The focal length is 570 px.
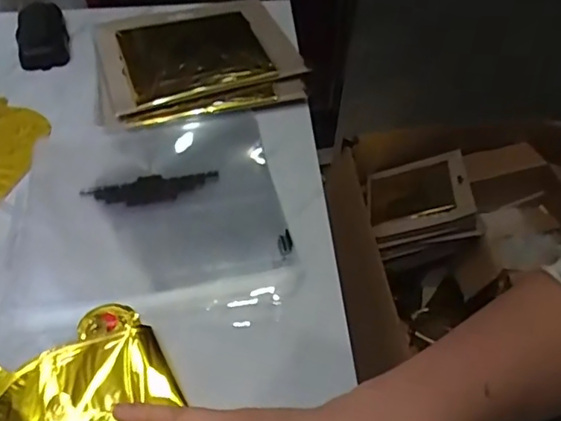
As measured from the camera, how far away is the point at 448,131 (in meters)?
0.981

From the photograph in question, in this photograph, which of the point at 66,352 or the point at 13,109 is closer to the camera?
the point at 66,352

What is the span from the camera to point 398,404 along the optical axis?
0.997 feet

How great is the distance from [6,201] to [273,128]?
23.5cm

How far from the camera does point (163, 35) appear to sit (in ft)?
1.994

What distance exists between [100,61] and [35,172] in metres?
0.162

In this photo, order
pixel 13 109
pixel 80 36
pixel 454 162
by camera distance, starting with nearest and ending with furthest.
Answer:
pixel 13 109
pixel 80 36
pixel 454 162

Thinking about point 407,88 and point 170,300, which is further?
point 407,88

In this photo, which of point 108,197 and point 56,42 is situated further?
point 56,42

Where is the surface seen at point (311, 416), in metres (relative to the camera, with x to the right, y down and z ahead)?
(0.017, 0.114, 0.315)

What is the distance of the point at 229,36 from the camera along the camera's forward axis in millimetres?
598

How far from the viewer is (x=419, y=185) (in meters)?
0.964

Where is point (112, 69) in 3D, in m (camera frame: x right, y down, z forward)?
(-0.170, -0.143, 0.568)

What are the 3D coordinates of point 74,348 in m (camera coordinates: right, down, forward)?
(-0.134, 0.089, 0.359)

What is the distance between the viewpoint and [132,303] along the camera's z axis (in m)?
0.395

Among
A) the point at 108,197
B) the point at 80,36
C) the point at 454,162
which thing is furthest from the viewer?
the point at 454,162

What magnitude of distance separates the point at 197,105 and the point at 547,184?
2.345 feet

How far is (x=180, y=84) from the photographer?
0.537m

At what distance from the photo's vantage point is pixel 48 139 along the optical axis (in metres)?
0.508

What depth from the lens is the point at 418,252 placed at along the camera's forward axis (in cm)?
88.6

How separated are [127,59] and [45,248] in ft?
0.798

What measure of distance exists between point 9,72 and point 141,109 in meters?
0.183

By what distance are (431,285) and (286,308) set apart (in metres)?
0.613
